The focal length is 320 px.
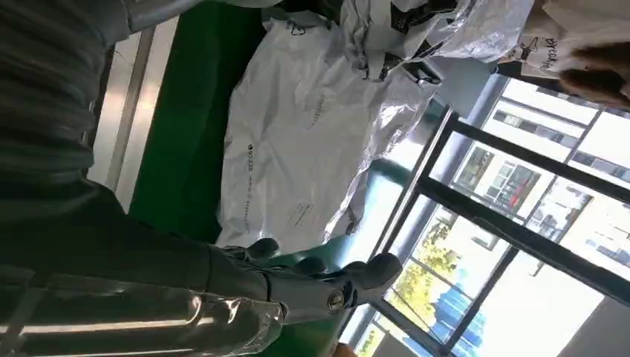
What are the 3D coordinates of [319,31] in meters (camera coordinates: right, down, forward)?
(0.004, -0.152, 0.325)

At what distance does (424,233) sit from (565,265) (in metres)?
1.108

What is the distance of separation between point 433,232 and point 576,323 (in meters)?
1.208

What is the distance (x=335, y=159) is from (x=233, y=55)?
0.578 ft

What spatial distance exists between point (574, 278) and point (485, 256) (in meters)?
0.616

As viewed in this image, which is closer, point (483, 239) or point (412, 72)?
point (412, 72)

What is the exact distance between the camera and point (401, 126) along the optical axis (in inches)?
19.07

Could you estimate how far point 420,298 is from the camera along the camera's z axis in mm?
3124

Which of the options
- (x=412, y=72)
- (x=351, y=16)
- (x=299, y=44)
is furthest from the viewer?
(x=412, y=72)

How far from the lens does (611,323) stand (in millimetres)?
2210

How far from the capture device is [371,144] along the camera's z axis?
43.7cm

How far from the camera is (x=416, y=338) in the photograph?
3101 millimetres

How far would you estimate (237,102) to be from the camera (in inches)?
13.08

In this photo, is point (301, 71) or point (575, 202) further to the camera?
point (575, 202)

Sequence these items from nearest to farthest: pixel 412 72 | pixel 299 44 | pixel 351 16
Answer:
pixel 351 16
pixel 299 44
pixel 412 72

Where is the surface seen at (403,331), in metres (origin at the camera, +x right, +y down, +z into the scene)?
(0.875, 1.502, 3.193)

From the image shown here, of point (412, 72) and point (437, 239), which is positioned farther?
point (437, 239)

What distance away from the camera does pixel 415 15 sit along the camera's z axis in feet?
0.687

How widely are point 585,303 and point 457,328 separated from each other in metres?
0.999

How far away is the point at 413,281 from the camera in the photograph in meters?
3.181

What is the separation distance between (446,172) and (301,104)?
9.508 ft

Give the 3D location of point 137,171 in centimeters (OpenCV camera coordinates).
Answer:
(-16.8, -0.9, 30.0)

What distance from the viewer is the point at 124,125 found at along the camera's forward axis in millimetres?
276
